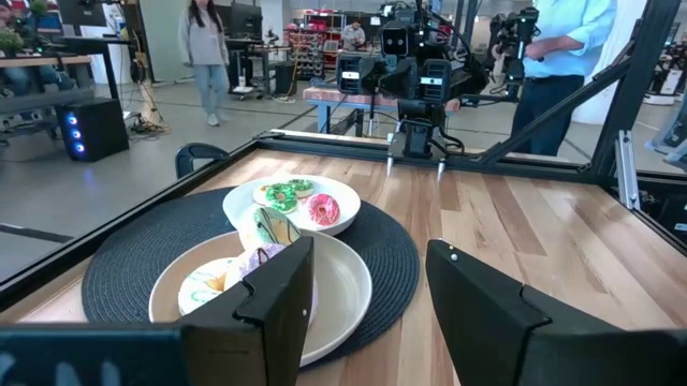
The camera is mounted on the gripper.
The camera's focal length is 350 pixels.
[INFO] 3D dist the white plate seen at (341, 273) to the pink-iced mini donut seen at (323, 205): 5.4 inches
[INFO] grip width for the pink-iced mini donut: 1.6 inches
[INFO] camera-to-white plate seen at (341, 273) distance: 14.4 inches
